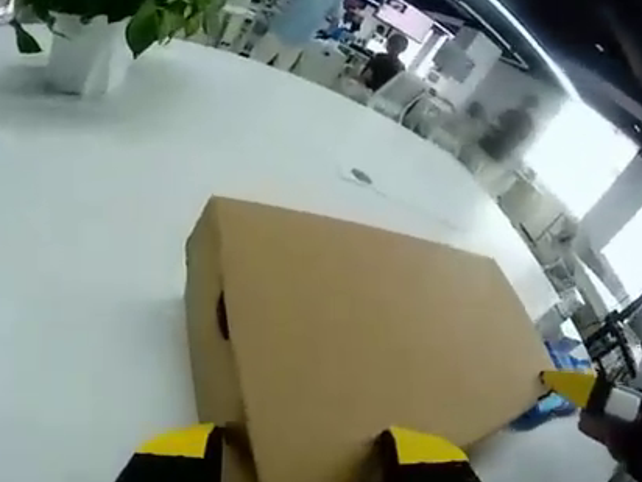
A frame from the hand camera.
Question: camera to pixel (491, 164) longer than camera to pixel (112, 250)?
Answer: yes

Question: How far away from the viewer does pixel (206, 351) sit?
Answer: 13.6 cm

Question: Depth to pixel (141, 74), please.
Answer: 48.5 cm

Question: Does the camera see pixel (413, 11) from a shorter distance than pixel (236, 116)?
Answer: no

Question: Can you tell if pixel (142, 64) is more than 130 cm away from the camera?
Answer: no

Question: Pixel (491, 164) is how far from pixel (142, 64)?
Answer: 356.0 cm

